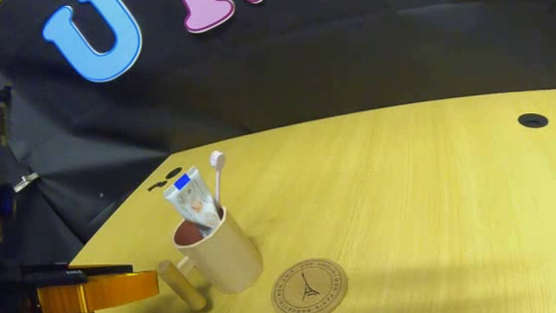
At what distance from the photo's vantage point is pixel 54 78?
781mm

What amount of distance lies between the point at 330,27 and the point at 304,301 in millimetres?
515

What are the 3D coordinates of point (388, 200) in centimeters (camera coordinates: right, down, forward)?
(14.4, 6.2, 39.1)

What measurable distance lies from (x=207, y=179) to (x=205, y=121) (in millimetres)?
198

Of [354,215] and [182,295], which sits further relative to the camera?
[354,215]

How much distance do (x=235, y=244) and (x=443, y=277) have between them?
234 millimetres

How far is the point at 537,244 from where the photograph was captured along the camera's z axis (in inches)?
8.72

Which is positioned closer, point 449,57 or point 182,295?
point 182,295

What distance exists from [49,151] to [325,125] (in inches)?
38.09

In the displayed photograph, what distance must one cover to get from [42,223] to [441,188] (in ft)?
4.205

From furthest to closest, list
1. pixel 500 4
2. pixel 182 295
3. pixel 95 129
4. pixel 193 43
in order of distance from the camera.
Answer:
pixel 95 129 → pixel 193 43 → pixel 500 4 → pixel 182 295

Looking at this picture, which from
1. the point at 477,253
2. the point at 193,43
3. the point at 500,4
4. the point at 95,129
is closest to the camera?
the point at 477,253

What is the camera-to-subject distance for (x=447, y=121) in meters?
0.494

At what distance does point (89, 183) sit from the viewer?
998mm

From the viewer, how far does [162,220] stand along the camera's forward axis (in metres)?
0.641

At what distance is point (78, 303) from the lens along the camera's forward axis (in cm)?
21.3

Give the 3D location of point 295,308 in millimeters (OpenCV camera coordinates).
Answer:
(16, 181, 300)

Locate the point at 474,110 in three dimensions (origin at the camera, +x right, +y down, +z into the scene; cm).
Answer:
(34.4, -10.6, 48.8)

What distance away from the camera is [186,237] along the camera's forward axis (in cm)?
38.0

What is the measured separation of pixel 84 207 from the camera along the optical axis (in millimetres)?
1033

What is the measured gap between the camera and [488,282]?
0.220 m

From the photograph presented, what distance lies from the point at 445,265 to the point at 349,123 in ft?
1.406

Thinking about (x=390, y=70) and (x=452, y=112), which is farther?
(x=390, y=70)
